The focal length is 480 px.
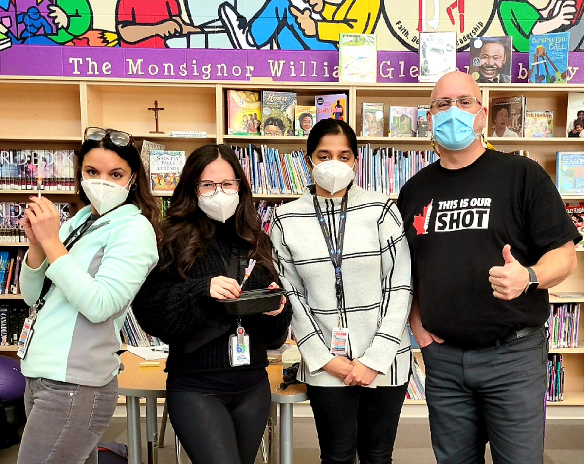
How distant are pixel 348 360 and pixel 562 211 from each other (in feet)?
2.87

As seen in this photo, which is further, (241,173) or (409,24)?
(409,24)

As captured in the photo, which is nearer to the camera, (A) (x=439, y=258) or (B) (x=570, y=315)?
(A) (x=439, y=258)

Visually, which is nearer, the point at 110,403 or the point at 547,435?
the point at 110,403

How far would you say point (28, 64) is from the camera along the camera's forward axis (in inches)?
137

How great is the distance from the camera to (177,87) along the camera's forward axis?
11.1 feet

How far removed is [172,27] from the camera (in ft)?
11.6

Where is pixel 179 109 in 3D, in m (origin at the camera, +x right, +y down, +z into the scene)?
(-0.85, -0.93, 3.63)

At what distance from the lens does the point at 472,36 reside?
11.8 ft

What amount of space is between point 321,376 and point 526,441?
0.70 meters

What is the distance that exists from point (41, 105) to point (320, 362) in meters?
3.07

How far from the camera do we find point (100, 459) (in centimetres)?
226

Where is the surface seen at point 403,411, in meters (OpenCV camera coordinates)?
(0.81, 1.31, 3.48)

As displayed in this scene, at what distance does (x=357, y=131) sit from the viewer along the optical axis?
141 inches

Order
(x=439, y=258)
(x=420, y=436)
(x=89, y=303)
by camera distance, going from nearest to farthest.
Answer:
(x=89, y=303)
(x=439, y=258)
(x=420, y=436)

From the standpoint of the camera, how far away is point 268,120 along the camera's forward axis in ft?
11.1

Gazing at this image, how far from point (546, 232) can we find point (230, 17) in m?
2.87

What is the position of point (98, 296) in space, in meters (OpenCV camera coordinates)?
(-0.52, 0.17, 1.28)

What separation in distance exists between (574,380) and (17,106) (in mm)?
4749

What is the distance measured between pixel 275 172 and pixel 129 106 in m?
1.25

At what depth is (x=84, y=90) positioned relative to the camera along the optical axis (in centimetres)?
328

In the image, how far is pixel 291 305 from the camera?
172 centimetres

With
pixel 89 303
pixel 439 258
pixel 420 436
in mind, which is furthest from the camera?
pixel 420 436
